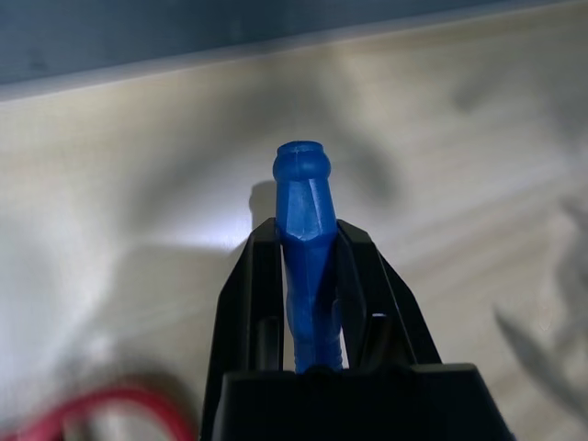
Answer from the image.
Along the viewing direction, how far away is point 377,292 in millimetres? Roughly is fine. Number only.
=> 88
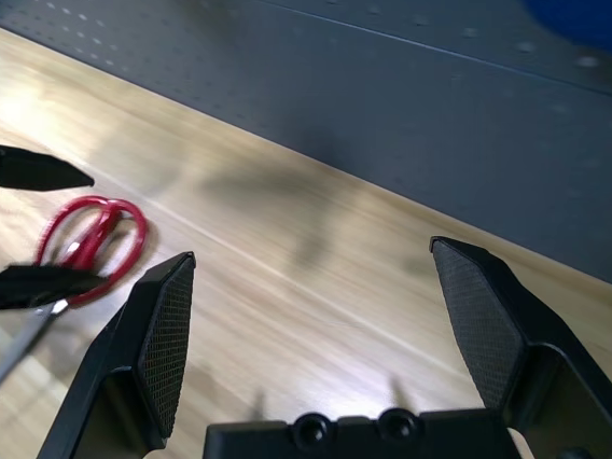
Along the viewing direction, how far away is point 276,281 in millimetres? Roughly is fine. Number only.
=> 259
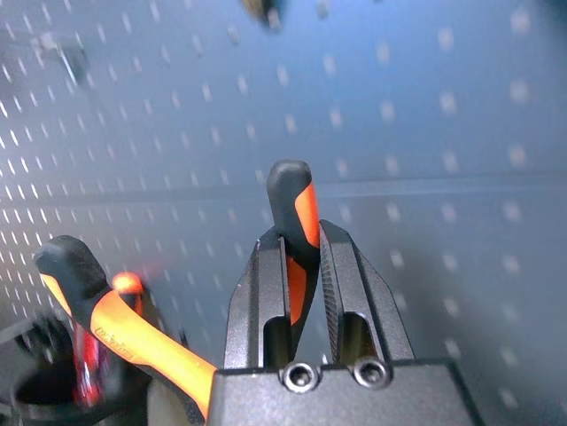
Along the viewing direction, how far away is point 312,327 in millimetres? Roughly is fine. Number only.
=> 203
